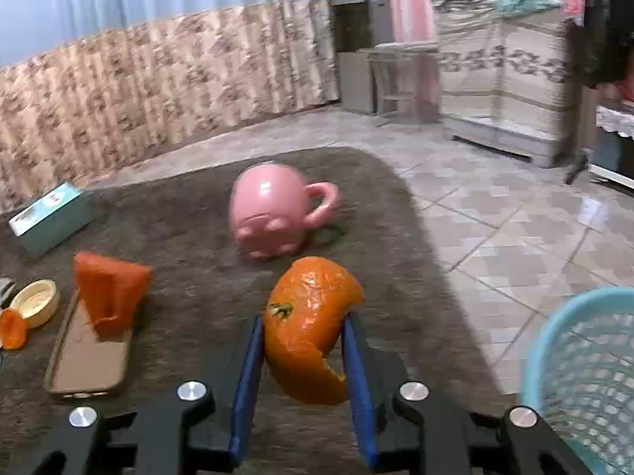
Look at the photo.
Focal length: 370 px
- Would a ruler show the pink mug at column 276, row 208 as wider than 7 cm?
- Yep
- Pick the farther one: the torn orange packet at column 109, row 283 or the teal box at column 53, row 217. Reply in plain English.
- Between the torn orange packet at column 109, row 283 and the teal box at column 53, row 217, the object deeper in the scene is the teal box.
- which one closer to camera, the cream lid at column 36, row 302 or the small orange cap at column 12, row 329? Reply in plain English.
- Of the cream lid at column 36, row 302 and the small orange cap at column 12, row 329, the camera is closer to the small orange cap.
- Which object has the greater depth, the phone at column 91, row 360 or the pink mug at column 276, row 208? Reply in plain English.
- Of the phone at column 91, row 360 and the pink mug at column 276, row 208, the one with the larger depth is the pink mug.
